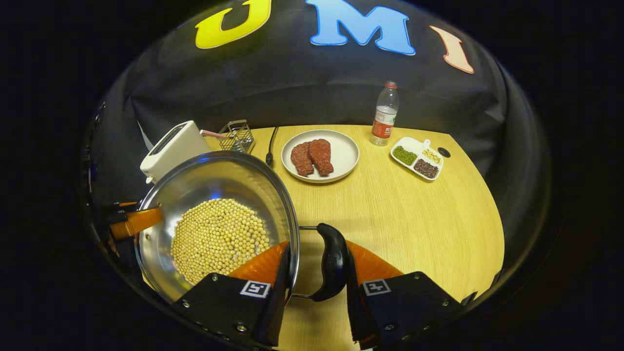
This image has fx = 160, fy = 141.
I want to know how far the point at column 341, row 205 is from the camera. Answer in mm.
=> Estimated at 335 mm.
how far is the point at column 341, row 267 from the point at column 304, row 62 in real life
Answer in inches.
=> Approximately 22.0 in.
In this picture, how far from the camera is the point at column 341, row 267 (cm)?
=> Depth: 9.8 cm.
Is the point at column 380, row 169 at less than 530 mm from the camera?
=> Yep
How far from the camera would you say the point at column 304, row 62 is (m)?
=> Close to 0.360 m.
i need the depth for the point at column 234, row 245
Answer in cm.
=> It's roughly 18.3 cm from the lens.
